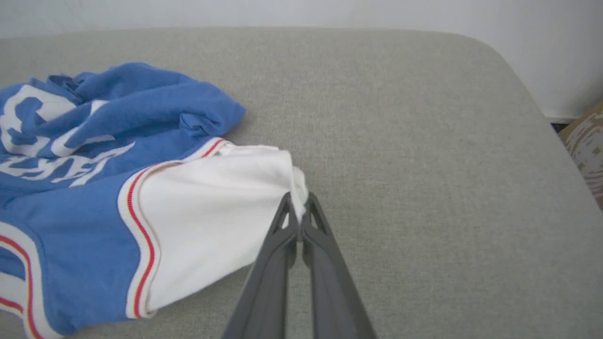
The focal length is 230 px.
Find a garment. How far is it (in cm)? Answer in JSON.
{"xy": [114, 151], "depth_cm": 20.2}
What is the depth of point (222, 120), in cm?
20.8
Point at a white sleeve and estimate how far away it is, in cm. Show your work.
Location: (210, 197)
Edge pixels: (188, 161), (237, 268)
Span in the image = sqrt((237 - 188)**2 + (268 - 161)**2) = 118 px
Actual span ~ 7.2 cm
Distance from the camera = focal length * actual span / span in the image = 230 * 7.2 / 118 = 14.0 cm
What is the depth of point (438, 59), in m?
0.318
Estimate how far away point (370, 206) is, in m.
0.198
